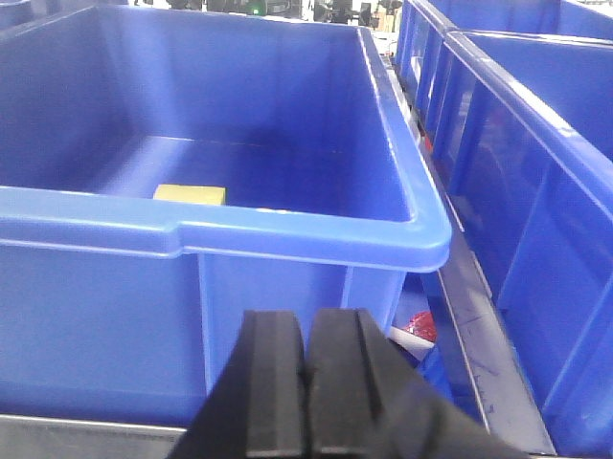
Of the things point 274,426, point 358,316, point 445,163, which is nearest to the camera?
point 274,426

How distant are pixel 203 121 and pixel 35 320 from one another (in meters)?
0.447

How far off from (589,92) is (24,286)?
0.660 meters

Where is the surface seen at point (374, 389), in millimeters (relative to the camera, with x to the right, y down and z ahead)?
(12, 30, 81)

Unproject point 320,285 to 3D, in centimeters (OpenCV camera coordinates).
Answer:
(0.7, 3.4, 22.4)

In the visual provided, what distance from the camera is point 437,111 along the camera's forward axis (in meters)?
0.607

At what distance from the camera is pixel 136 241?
0.192 metres

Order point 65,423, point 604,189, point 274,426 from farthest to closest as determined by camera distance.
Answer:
point 65,423 → point 604,189 → point 274,426

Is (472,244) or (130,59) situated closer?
(472,244)

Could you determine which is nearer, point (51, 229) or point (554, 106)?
point (51, 229)

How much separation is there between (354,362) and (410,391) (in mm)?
14

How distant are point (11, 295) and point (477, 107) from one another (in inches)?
17.10

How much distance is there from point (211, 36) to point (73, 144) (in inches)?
8.42

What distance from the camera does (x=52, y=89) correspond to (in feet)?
1.612

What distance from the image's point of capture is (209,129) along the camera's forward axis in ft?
2.155

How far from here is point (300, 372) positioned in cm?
8.7

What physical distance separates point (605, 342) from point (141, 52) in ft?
1.925

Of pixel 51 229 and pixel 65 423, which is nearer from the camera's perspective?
pixel 51 229

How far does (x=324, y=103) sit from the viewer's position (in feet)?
2.070

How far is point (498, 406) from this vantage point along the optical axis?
310 millimetres

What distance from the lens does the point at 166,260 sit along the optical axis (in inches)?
8.47

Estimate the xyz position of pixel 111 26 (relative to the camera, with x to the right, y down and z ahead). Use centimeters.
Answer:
(-24.2, -23.5, 59.5)

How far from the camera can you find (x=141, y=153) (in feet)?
2.013
